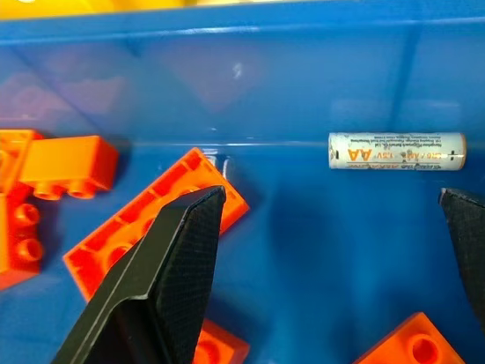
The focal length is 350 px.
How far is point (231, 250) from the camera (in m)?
0.131
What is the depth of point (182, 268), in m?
0.067
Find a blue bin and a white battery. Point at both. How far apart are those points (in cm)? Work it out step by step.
Blue bin: pixel (337, 254), depth ≈ 12.5 cm
White battery: pixel (353, 151), depth ≈ 12.8 cm
Difference across the image ≈ 3.8 cm
Depth difference = 12.8 - 12.5 = 0.3 cm
Distance = √(difference across the image² + depth difference²) = √(3.8² + 0.3²) = 3.8 cm
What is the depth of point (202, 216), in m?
0.080
